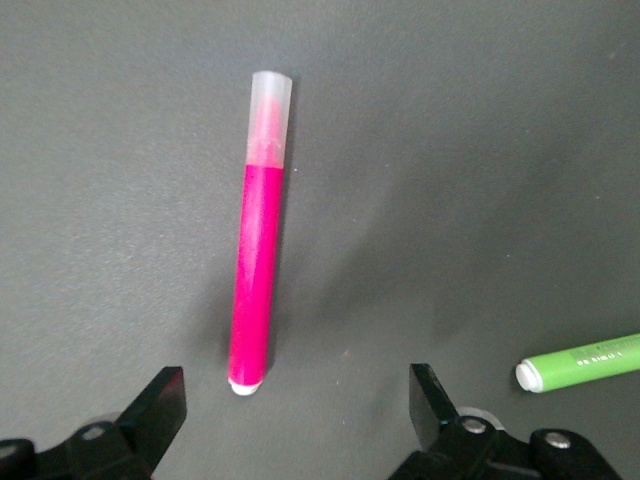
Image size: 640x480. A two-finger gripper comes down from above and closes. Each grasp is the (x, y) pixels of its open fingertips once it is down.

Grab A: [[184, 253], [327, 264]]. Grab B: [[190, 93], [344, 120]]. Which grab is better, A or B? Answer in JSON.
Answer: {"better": "A", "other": "slips"}

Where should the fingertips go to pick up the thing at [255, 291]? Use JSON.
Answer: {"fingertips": [[214, 235], [303, 244]]}

